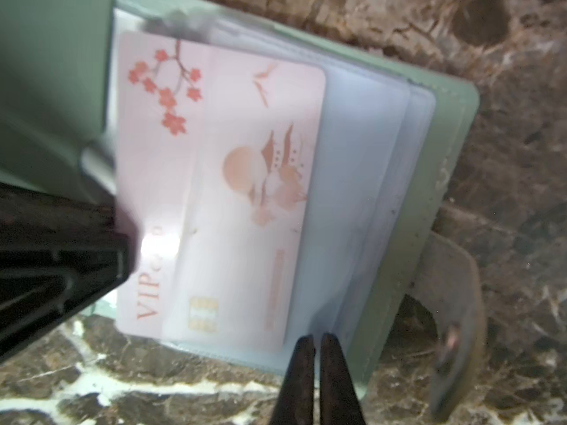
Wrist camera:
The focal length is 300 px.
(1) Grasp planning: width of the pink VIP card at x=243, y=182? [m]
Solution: I'd put it at 0.054 m.
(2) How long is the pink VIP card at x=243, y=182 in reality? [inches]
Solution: 3.4 in, roughly.
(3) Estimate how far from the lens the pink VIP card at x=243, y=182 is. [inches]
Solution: The pink VIP card at x=243, y=182 sits about 3.3 in away.
